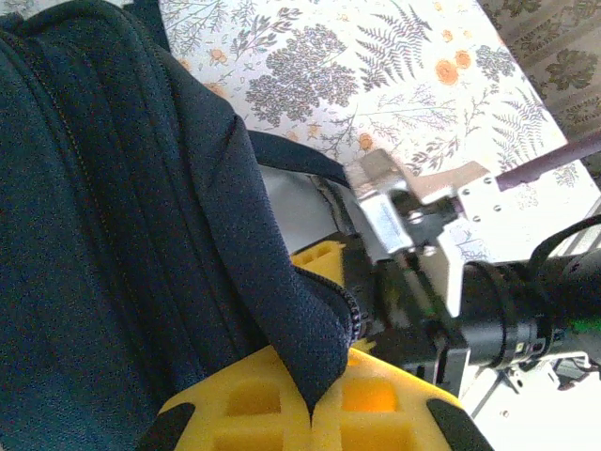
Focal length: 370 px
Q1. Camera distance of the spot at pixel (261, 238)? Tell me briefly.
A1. From the lens, the spot at pixel (261, 238) is about 8.1 centimetres away.

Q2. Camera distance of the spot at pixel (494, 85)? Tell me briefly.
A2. From the lens, the spot at pixel (494, 85) is about 53.1 centimetres away.

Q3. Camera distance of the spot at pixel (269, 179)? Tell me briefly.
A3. From the lens, the spot at pixel (269, 179) is about 39.3 centimetres away.

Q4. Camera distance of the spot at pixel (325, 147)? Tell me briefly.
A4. From the lens, the spot at pixel (325, 147) is about 42.2 centimetres away.

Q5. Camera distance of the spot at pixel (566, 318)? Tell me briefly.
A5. From the lens, the spot at pixel (566, 318) is about 18.0 centimetres away.

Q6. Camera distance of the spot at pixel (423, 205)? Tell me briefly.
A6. From the lens, the spot at pixel (423, 205) is about 15.1 centimetres away.

